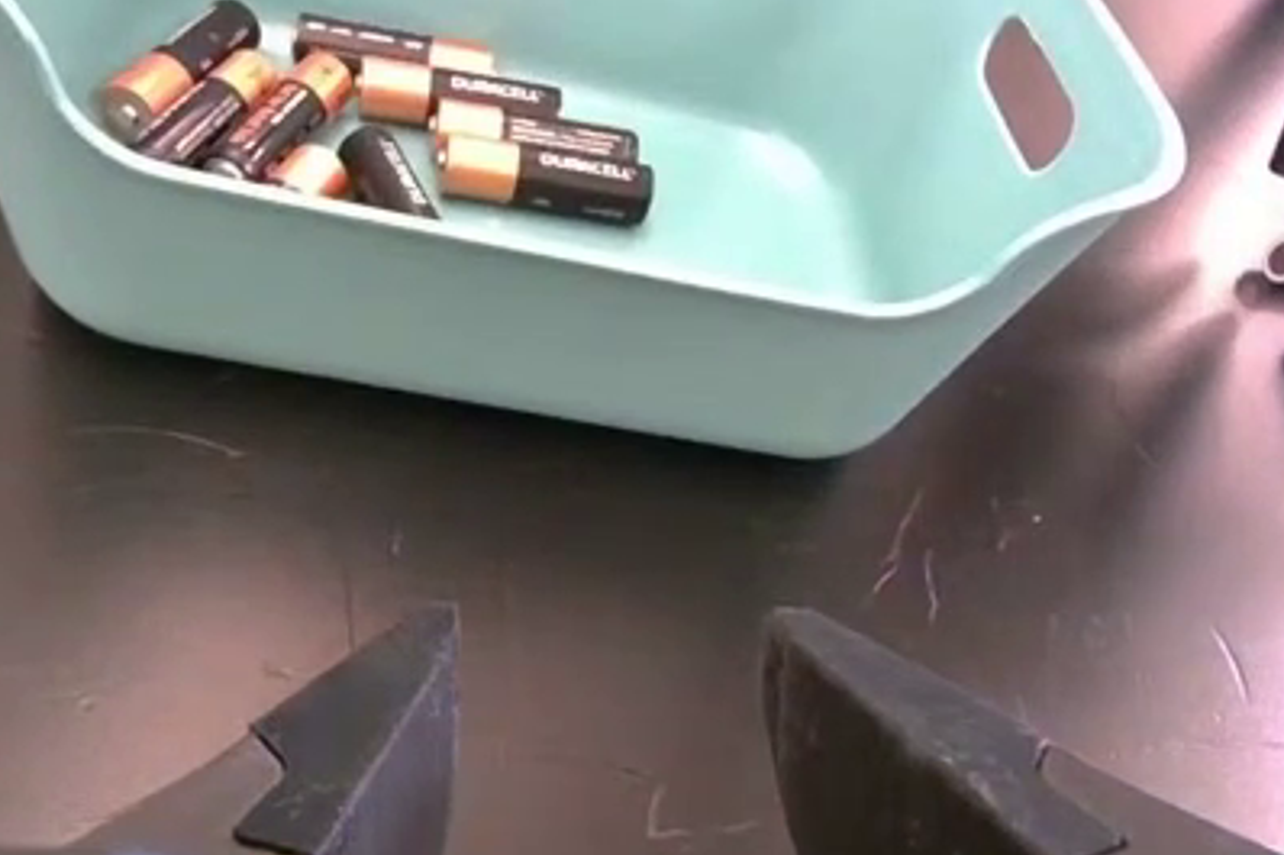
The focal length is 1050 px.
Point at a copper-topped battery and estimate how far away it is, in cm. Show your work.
Pixel: (408, 88)
Edge pixels: (358, 86), (553, 114)
Size in pixels = √((553 - 358)² + (114 - 86)²) = 197 px
Physical size ≈ 5.1 cm
Depth = focal length · physical size / size in pixels = 1050 · 5.1 / 197 = 27.2 cm
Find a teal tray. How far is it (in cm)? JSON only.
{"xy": [759, 24], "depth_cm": 28.2}
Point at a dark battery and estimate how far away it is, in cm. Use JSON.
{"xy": [372, 153], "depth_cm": 25.8}
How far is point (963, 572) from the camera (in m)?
0.22
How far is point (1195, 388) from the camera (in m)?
0.27
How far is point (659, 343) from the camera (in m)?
0.20
